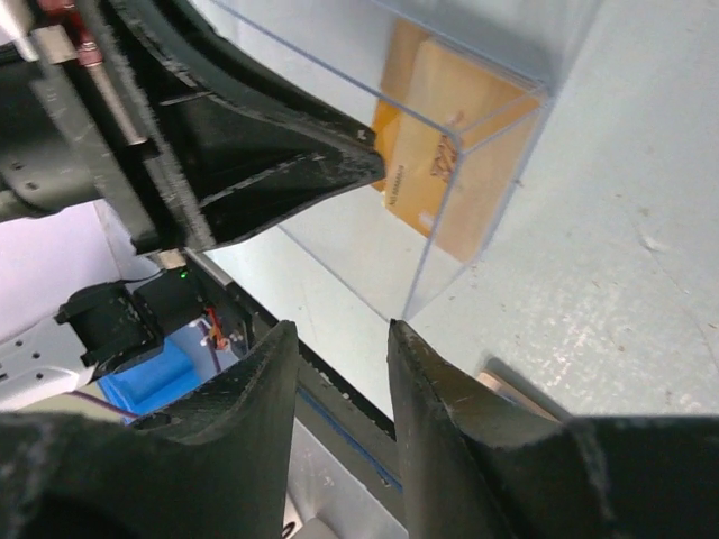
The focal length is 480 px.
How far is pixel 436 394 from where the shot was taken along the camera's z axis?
0.087 m

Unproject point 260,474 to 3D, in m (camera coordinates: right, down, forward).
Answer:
(-0.015, 0.031, 0.073)

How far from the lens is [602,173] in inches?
7.06

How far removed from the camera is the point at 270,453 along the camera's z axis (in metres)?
0.083

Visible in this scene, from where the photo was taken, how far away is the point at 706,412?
0.201 meters

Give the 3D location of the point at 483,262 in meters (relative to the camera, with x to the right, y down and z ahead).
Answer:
(0.061, -0.004, 0.241)

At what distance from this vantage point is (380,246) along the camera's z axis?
0.292 m

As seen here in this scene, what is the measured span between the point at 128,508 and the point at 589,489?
34 millimetres

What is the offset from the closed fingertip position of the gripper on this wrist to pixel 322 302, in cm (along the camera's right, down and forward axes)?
(-2.3, 0.8, 22.5)

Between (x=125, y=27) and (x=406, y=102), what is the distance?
0.402 feet

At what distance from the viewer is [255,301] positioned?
1.586 ft

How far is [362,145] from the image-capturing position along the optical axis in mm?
199

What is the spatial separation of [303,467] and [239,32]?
1.644 ft

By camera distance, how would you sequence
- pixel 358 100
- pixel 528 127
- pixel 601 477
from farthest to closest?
pixel 358 100, pixel 528 127, pixel 601 477

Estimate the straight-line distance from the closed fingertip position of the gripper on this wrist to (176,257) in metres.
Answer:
0.075

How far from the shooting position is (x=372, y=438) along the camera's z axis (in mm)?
422

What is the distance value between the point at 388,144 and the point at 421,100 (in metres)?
0.030

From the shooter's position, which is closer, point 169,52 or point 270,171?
point 169,52

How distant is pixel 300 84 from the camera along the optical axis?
0.891 ft

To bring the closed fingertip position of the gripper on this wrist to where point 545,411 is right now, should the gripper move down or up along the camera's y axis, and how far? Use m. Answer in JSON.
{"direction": "down", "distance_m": 0.057}

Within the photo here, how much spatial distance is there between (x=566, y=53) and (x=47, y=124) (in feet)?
0.580

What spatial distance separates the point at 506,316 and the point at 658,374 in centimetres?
7.0

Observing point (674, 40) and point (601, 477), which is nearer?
point (601, 477)

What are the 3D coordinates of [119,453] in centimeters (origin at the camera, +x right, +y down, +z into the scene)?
(-1.8, 1.4, 3.5)

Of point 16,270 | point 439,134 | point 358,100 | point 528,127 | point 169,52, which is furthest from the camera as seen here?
point 16,270

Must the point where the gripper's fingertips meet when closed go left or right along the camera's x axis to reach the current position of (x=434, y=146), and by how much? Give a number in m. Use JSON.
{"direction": "right", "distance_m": 0.038}
